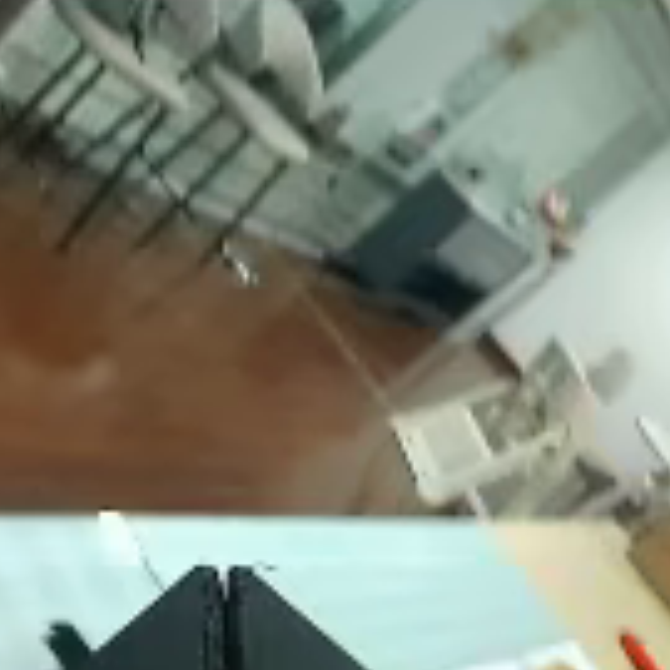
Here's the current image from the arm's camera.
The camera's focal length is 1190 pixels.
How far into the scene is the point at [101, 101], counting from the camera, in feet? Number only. 12.2
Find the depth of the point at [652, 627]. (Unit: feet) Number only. 8.5
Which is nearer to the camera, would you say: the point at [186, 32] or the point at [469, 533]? point at [469, 533]
